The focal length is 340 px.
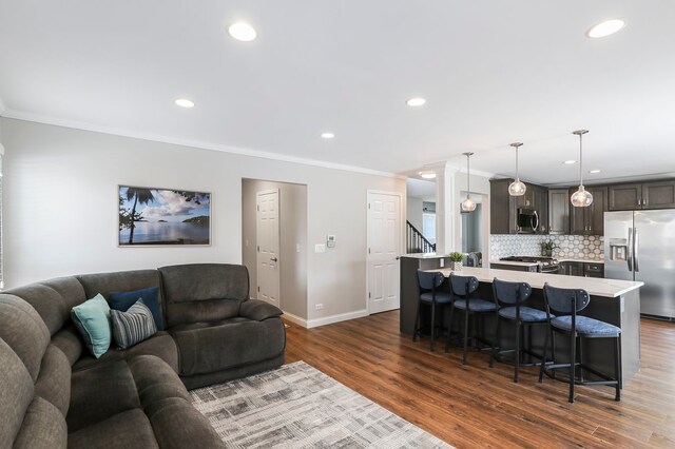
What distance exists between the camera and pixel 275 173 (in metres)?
4.66

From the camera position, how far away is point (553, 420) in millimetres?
2564

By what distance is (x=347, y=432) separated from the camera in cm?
241

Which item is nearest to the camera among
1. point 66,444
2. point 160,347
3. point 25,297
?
point 66,444

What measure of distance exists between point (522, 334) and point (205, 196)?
3.99 metres

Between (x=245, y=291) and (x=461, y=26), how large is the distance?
10.9 feet

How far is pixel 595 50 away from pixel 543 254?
6.49 meters

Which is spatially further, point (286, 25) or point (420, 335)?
point (420, 335)

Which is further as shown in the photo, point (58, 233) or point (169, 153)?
point (169, 153)

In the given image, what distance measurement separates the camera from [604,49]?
195cm

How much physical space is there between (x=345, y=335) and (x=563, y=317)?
102 inches

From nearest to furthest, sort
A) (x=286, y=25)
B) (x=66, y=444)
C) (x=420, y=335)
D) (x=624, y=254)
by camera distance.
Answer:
(x=66, y=444), (x=286, y=25), (x=420, y=335), (x=624, y=254)

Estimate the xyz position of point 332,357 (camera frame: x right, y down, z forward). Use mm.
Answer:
(-54, 1527, 3838)

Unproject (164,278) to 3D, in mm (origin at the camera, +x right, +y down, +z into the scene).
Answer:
(-1814, 568, 3506)

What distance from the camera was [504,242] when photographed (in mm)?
6680

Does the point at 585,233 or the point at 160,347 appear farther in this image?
the point at 585,233

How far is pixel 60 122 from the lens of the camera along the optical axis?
3.25m

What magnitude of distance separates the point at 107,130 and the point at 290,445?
11.3ft

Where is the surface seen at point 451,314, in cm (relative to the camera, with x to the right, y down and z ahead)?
(135, 107, 396)

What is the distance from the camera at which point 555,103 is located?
278 cm

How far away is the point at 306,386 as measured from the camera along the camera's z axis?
312cm

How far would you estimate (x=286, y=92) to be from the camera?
8.50ft

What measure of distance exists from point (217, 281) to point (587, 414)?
361 centimetres
